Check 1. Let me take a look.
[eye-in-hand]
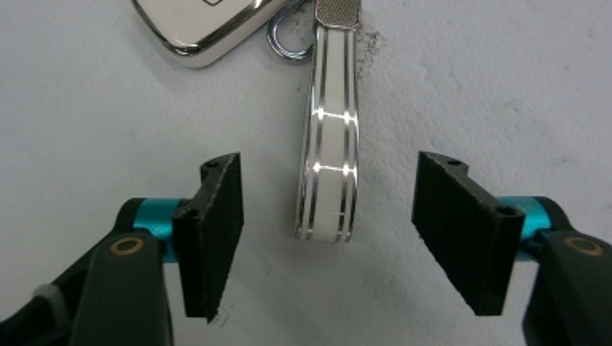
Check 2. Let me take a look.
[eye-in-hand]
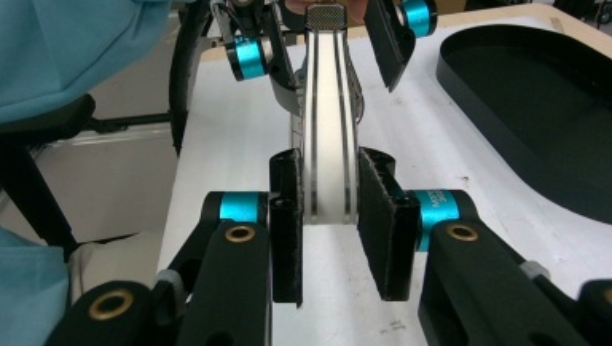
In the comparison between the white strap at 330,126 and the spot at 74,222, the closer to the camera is the white strap at 330,126.
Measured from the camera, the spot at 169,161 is 54.2 inches away.
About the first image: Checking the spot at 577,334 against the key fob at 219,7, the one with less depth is the spot at 577,334.
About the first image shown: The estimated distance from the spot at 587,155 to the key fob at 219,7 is 5.6 inches.
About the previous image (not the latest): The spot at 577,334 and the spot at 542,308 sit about 0.5 inches from each other.
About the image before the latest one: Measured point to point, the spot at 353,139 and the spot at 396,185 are 1.1 inches apart.
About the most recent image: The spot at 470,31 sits 17.5 inches from the camera.
